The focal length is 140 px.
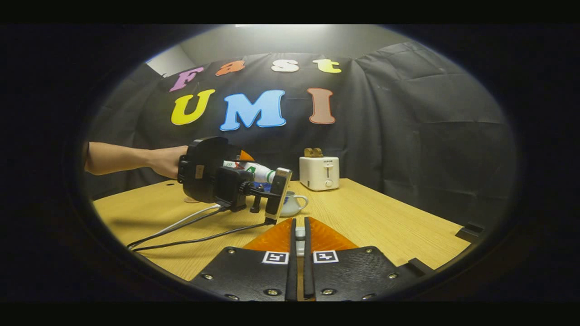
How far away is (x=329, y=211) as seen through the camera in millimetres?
348

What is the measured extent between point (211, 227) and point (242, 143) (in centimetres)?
53.1

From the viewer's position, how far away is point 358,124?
687 millimetres

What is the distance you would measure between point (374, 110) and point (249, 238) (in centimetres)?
91.4

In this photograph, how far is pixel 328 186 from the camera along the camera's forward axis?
554 millimetres

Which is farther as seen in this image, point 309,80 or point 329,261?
point 309,80

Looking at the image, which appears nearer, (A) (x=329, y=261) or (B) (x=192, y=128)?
(A) (x=329, y=261)

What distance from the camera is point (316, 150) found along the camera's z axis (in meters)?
0.622

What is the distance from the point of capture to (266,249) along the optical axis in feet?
0.264

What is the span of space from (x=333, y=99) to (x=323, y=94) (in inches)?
2.81

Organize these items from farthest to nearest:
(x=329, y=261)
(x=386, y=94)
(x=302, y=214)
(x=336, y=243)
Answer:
(x=386, y=94) > (x=302, y=214) > (x=336, y=243) > (x=329, y=261)

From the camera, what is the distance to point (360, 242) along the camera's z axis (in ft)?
0.629

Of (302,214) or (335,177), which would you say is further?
(335,177)

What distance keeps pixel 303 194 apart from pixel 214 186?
1.202 ft

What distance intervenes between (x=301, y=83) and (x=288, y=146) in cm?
46.6

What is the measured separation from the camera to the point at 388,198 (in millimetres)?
390

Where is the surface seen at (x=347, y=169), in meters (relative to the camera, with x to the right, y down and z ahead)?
(0.343, -0.033, 0.777)

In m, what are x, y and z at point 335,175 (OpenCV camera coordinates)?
(0.189, 0.009, 0.552)

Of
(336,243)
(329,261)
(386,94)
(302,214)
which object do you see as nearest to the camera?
(329,261)

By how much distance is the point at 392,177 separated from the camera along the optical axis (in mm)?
604

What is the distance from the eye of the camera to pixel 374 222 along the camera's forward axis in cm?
25.6

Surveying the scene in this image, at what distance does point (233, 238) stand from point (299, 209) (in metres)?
0.187

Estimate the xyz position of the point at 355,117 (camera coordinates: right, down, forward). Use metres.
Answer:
(0.393, -0.386, 0.685)
